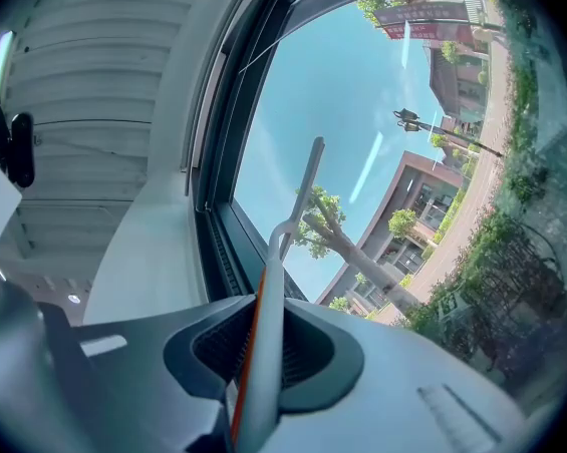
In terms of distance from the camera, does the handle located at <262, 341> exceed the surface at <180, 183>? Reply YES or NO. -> NO
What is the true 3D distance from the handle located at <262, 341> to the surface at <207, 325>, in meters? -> 0.031
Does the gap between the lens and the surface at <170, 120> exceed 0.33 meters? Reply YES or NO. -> YES
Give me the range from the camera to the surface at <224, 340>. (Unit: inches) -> 2.6
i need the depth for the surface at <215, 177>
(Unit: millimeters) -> 429
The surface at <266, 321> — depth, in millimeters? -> 80
